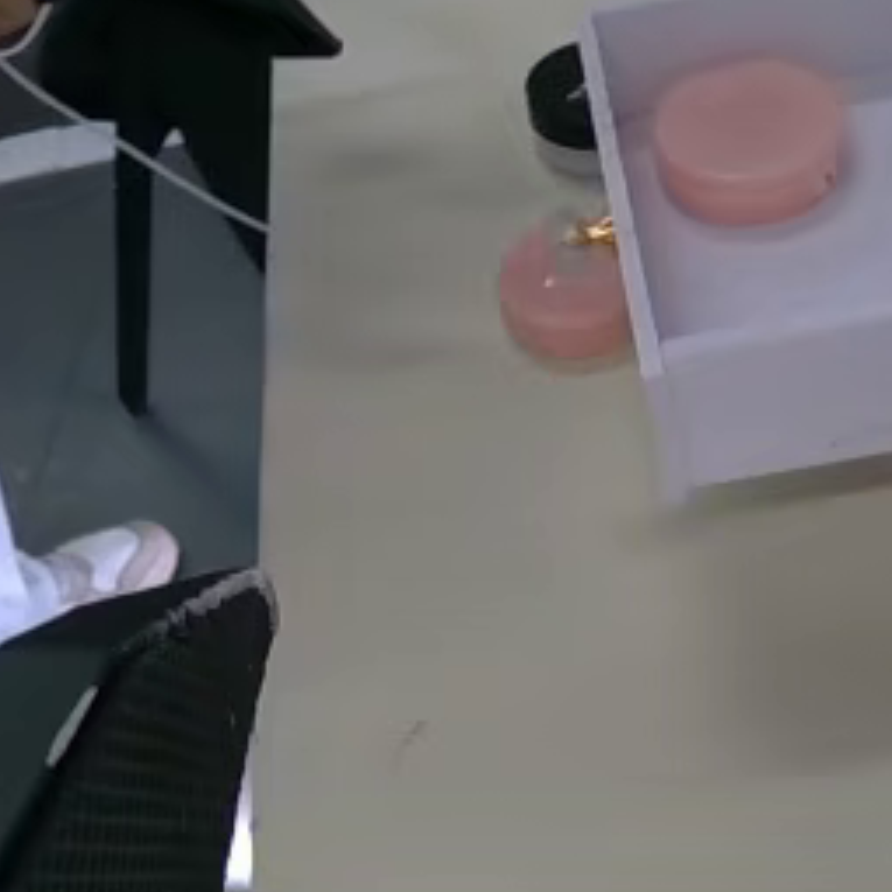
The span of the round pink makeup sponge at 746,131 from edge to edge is 50 mm.
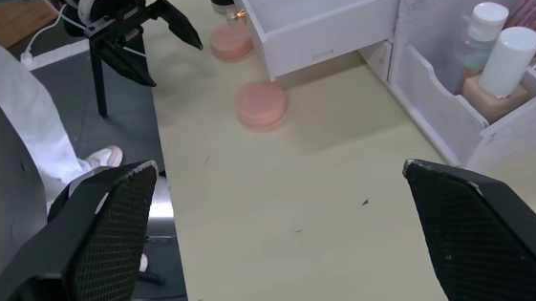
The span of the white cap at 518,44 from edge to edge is 23 mm.
